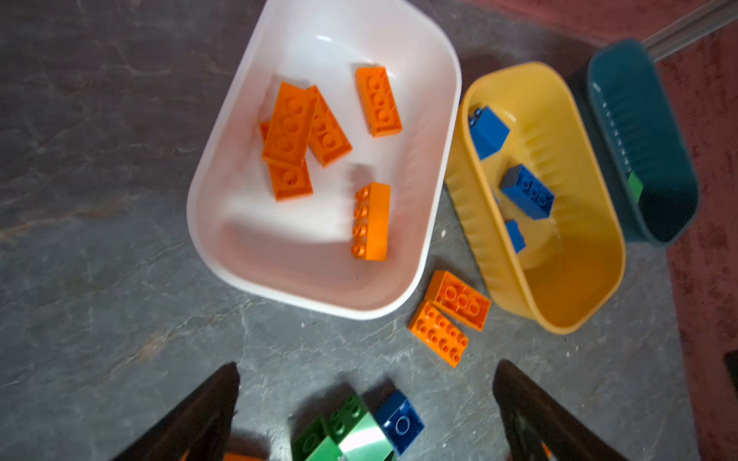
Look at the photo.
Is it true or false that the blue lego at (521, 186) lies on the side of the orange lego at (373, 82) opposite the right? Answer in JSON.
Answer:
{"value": "false"}
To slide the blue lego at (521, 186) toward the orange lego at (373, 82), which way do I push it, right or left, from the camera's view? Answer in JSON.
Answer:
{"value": "left"}
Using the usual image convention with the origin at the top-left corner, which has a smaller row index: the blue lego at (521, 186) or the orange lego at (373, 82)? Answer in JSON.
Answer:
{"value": "the orange lego"}
